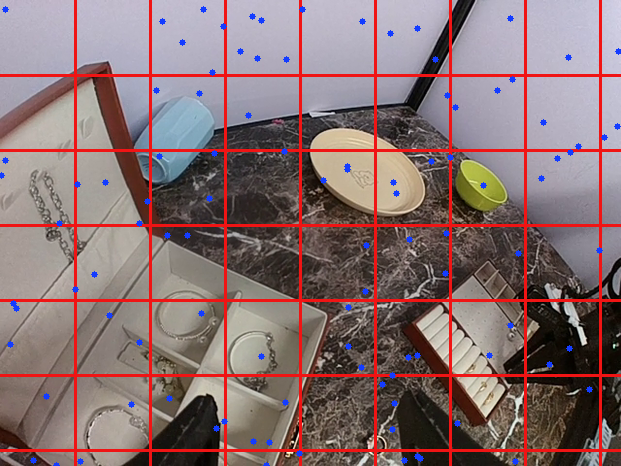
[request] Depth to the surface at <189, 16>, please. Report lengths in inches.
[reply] 14.0
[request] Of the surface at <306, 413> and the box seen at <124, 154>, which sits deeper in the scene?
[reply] surface at <306, 413>
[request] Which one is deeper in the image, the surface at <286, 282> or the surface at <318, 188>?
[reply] surface at <318, 188>
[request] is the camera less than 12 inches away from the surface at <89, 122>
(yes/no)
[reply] Yes
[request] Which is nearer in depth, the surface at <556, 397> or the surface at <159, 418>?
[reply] surface at <159, 418>
